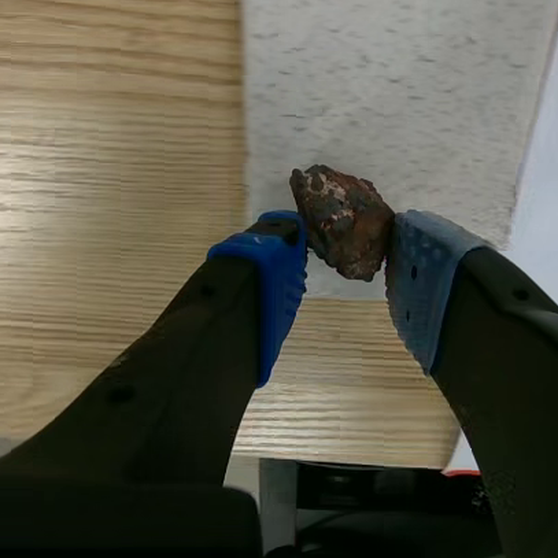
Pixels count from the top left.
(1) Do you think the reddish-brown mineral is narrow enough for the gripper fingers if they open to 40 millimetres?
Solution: Yes
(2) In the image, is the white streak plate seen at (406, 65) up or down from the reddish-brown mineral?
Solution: Up
